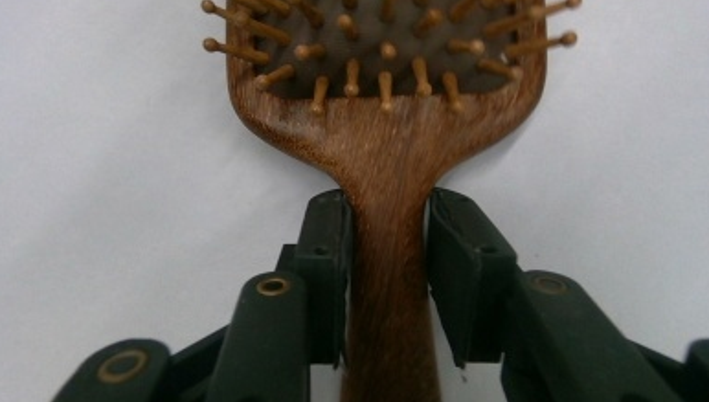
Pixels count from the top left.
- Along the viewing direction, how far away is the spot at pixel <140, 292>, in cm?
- about 11.2 centimeters
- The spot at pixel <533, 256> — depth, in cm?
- about 10.9 centimeters
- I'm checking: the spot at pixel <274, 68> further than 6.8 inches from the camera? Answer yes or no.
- no
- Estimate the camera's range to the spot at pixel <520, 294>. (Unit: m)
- about 0.066 meters
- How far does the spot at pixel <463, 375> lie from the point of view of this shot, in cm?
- about 10.1 centimeters
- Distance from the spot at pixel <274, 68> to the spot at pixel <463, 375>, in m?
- about 0.087 meters
